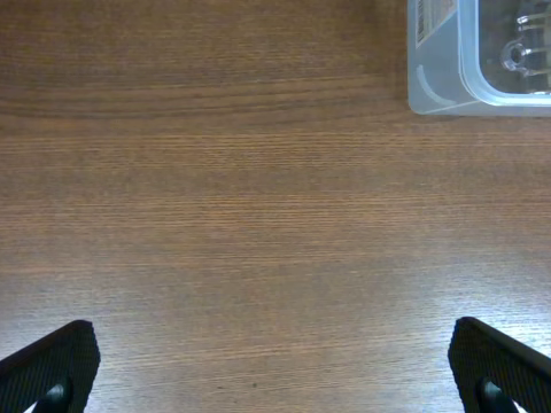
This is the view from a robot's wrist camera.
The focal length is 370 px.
1. how much distance between gripper fingers and the container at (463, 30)
Measure in mm. Reply in plain English.
From the fingertips, the distance to the container comes to 172mm.
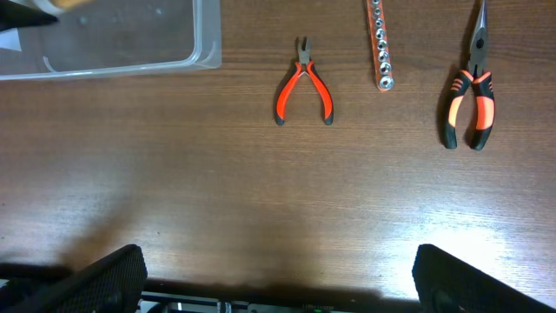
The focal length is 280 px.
2. how much distance between gripper fingers and the container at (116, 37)
Measure in mm. Reply in plain English.
From the fingertips, the distance to the container comes to 434mm.
